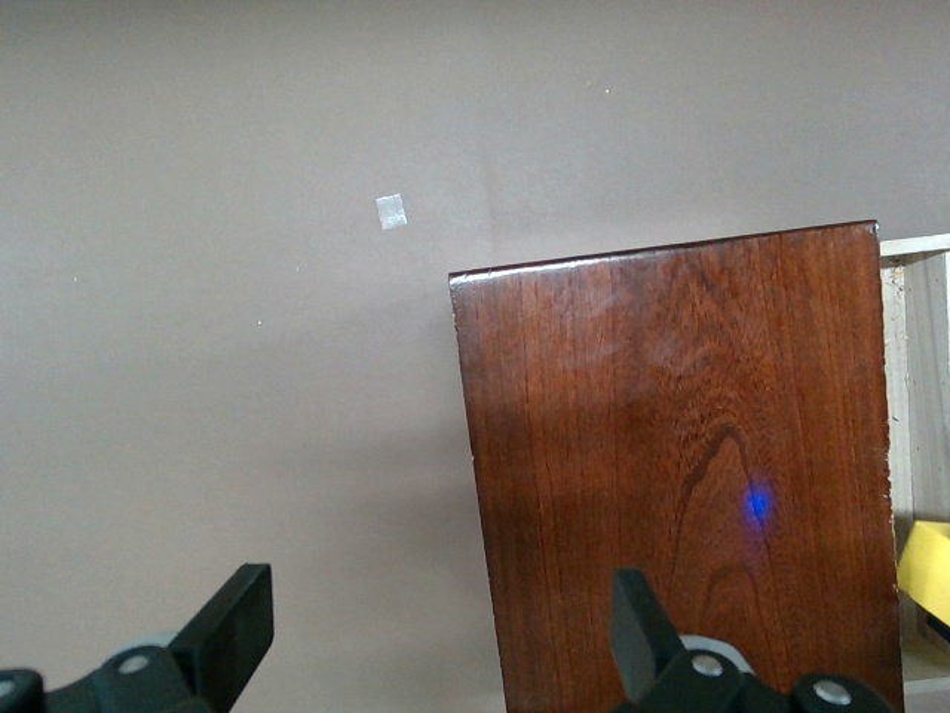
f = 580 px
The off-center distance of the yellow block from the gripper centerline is 317 millimetres right.
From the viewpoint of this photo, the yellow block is 393 millimetres away.
